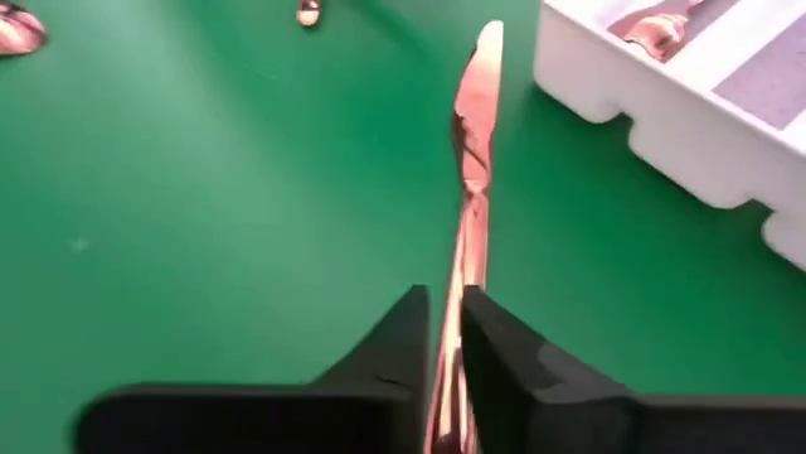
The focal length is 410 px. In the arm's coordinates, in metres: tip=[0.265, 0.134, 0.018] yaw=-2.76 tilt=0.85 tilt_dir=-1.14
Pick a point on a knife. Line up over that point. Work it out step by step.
Knife: at (451, 436)
Spot straight below the gripper: (441, 332)
Error right in the image ≈ 0.002 m
Error up in the image ≈ -0.033 m
Image right, in the arm's axes = (cos(yaw), sin(yaw)) = (cos(-2.76), sin(-2.76)) = (-0.928, -0.372)
Image up, in the arm's axes = (-sin(yaw), cos(yaw)) = (0.372, -0.928)
Move = error right * image right + error up * image up = 0.002 * (-0.928, -0.372) + (-0.033) * (0.372, -0.928) = (-0.014, 0.030) m
New position = tip + move = (0.265, 0.134) + (-0.014, 0.030) = (0.251, 0.164) m
Distance to move = sqrt((-0.014)^2 + 0.030^2) = 0.033 m
Lined up to begin with (within 0.02 m)? 0.033 >= 0.02, so no
